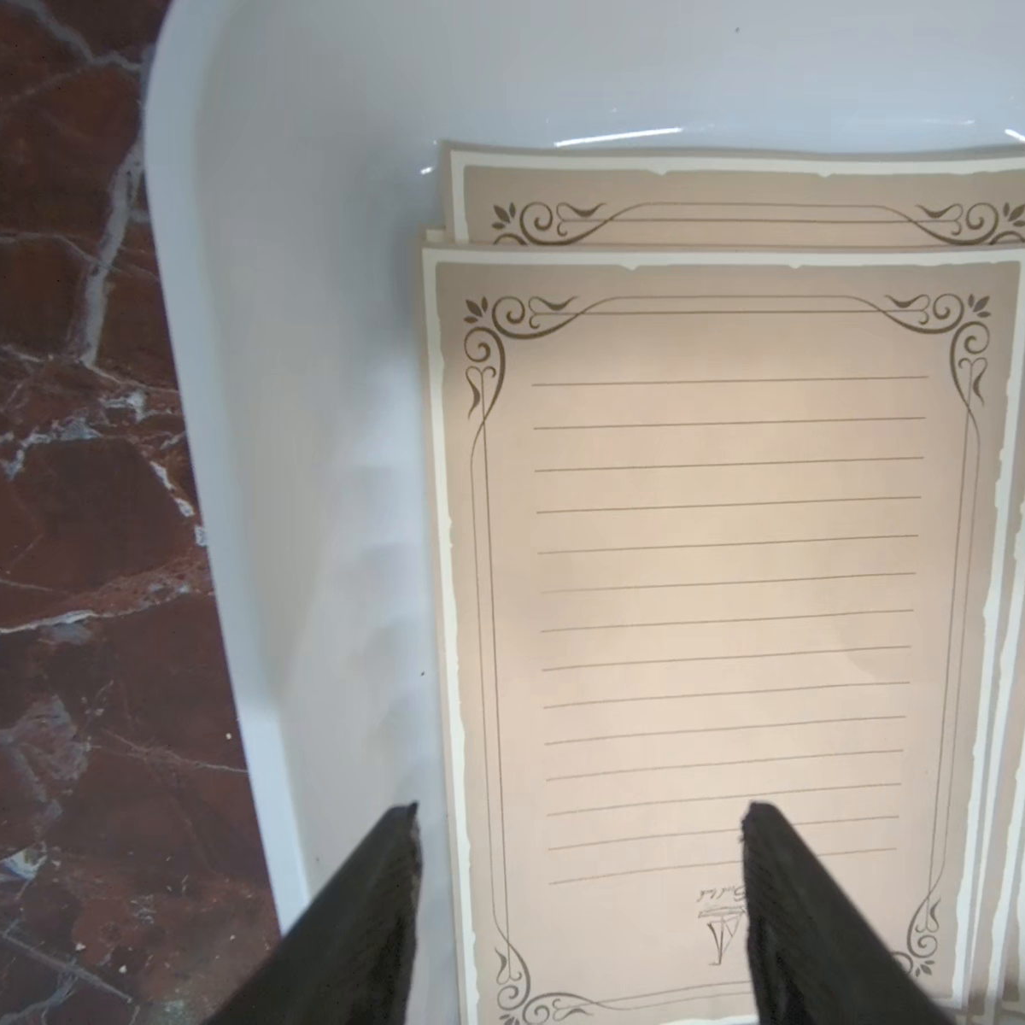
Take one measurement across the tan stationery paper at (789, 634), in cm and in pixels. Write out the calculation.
Real span ≈ 18.6 cm
Edges: (442, 634), (992, 635)
Span in pixels = √((992 − 442)² + (635 − 634)²) = 550 px
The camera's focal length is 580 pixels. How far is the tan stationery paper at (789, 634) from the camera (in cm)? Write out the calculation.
Depth = focal length × real span ÷ span in pixels = 580 × 18.6 ÷ 550 = 19.6 cm
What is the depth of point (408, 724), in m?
0.173
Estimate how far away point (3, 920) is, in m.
0.188
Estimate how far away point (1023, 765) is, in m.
0.204
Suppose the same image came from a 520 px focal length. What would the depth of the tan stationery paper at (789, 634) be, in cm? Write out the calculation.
Depth = focal length × real span ÷ span in pixels = 520 × 18.6 ÷ 550 = 17.6 cm
